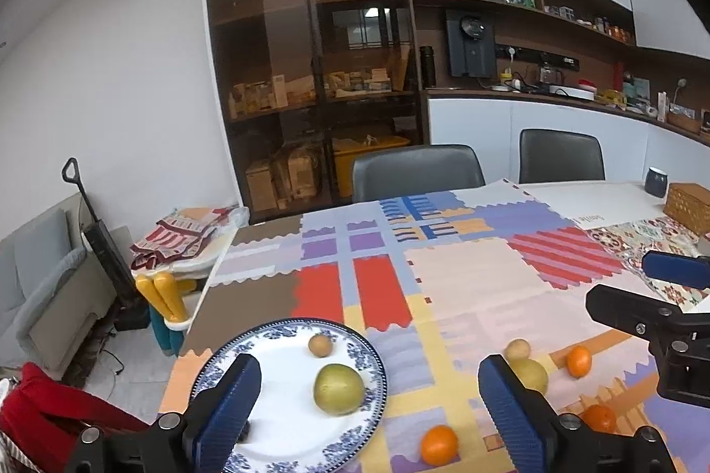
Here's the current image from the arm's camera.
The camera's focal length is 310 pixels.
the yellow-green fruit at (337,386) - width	5 cm
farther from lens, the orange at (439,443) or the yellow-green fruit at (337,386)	The yellow-green fruit
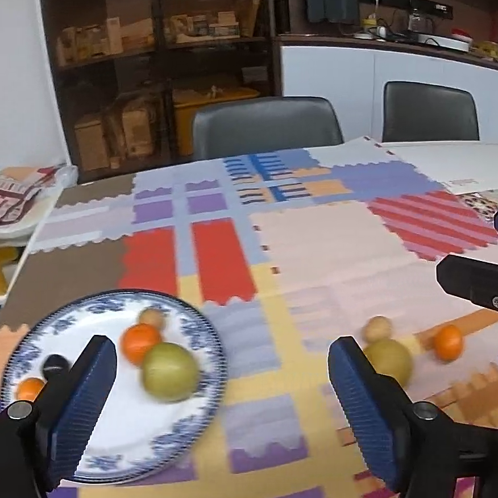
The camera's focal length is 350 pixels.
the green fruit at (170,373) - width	5 cm
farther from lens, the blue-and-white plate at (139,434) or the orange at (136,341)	The orange
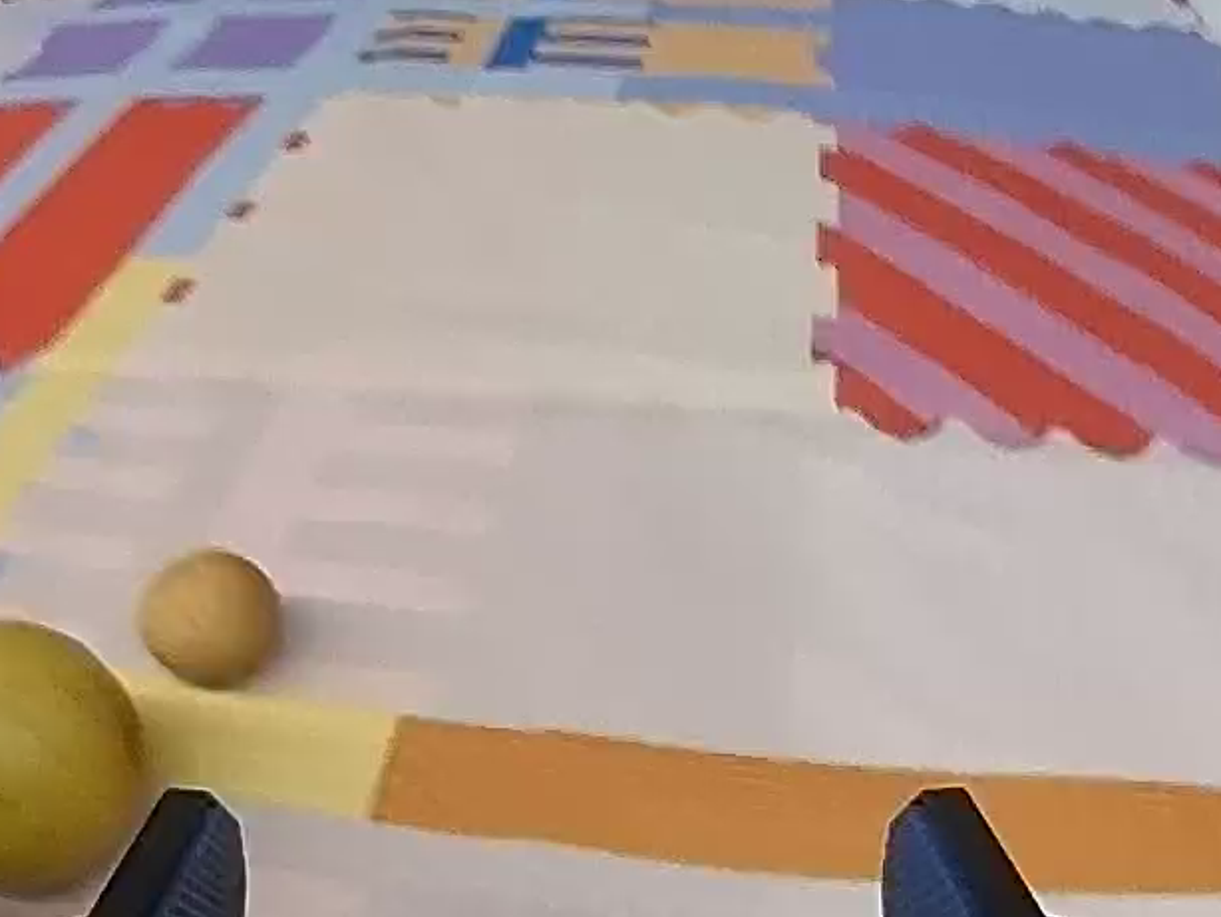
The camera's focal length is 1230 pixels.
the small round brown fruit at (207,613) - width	3 cm
